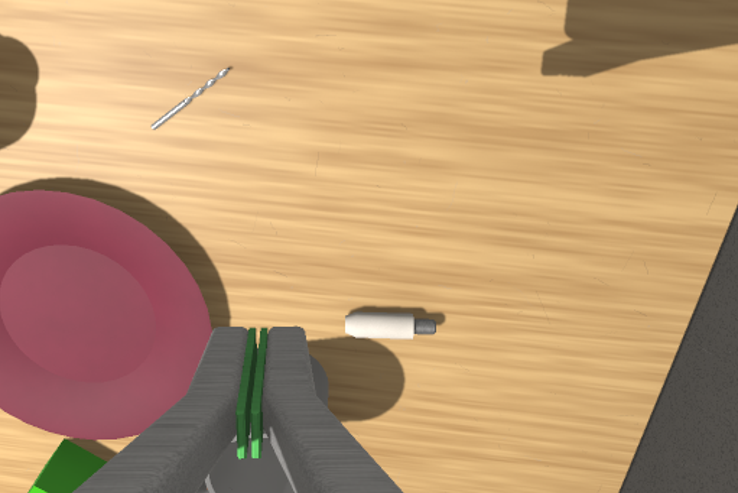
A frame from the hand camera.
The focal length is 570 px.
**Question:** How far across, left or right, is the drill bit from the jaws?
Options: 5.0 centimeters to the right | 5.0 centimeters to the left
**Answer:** 5.0 centimeters to the left

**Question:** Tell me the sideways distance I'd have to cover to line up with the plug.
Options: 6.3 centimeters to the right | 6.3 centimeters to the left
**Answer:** 6.3 centimeters to the right

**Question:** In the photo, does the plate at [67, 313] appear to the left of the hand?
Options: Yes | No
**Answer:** Yes

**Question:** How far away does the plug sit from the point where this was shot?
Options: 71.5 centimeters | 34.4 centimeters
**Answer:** 34.4 centimeters

